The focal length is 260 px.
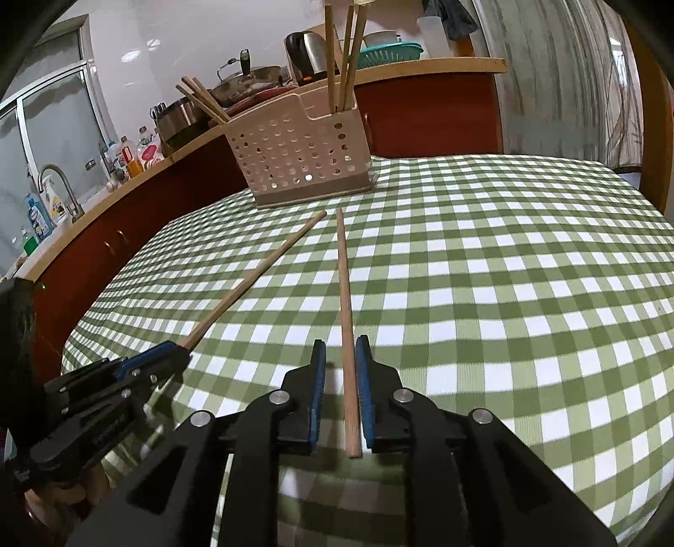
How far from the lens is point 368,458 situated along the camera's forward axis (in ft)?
0.310

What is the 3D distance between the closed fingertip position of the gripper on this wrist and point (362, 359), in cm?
2.7

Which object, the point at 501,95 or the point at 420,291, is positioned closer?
the point at 420,291

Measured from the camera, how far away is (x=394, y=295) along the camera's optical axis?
0.166 m

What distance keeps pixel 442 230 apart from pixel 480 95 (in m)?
0.531

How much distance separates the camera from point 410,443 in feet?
0.197

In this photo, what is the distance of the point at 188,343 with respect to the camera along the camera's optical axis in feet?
0.593

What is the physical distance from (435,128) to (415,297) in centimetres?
57.8

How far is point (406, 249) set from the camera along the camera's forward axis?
198 millimetres

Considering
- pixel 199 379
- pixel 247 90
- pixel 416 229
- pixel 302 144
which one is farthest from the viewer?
pixel 247 90

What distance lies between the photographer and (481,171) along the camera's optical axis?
0.281 meters

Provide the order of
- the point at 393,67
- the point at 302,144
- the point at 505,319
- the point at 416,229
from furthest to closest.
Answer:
the point at 393,67, the point at 302,144, the point at 416,229, the point at 505,319

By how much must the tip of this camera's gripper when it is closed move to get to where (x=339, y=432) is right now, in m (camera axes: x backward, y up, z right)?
(0.021, -0.034, -0.001)

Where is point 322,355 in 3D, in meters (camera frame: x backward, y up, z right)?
(-0.111, -0.032, -0.007)

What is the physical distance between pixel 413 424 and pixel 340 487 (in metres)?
0.055

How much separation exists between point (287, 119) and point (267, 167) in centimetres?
8.1

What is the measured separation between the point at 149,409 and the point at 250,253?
0.621ft

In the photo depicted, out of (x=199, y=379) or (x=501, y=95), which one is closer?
(x=199, y=379)

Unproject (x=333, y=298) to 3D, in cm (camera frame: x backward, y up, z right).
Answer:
(-17.9, -1.0, -0.4)

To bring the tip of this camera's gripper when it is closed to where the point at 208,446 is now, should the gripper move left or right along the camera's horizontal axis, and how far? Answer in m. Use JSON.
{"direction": "left", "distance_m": 0.038}

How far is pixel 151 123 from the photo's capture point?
0.892 metres

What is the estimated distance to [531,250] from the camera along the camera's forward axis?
0.155 metres

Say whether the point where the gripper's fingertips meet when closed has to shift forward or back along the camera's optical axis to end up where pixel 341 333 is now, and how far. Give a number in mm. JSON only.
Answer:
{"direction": "forward", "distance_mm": 23}

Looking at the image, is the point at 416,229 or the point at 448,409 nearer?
the point at 448,409

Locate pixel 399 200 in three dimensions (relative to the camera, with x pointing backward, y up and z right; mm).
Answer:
(-268, 91, 67)

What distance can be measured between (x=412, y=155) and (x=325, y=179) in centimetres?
41.3

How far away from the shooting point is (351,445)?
93mm
